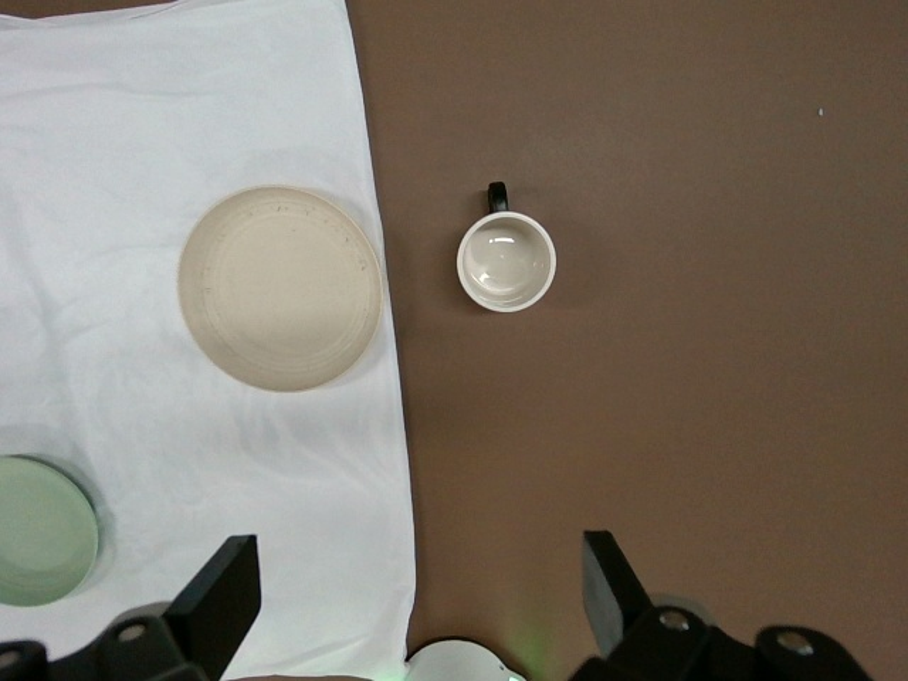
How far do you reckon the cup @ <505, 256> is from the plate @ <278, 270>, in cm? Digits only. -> 25.2
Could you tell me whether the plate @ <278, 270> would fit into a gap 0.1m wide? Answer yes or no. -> no
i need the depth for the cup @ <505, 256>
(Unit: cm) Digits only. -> 60.3
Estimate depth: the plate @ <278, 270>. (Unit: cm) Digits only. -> 61.0
